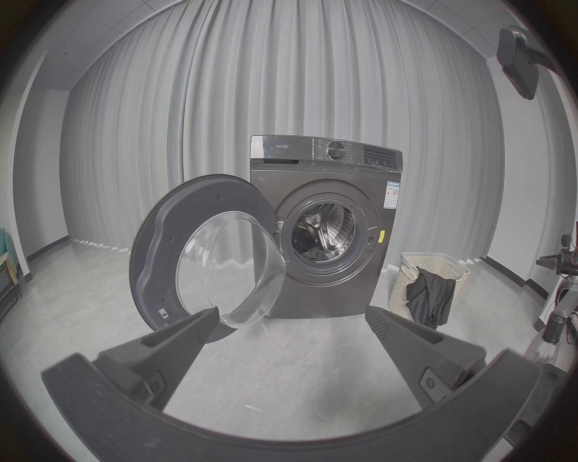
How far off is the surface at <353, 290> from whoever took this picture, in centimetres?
70.3 cm
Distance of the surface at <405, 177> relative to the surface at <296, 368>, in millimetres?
1337 mm
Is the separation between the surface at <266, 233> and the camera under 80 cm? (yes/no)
yes
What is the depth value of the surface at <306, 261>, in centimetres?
68.9 cm
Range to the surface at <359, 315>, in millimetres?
777 mm
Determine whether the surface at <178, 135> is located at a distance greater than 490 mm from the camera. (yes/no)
yes
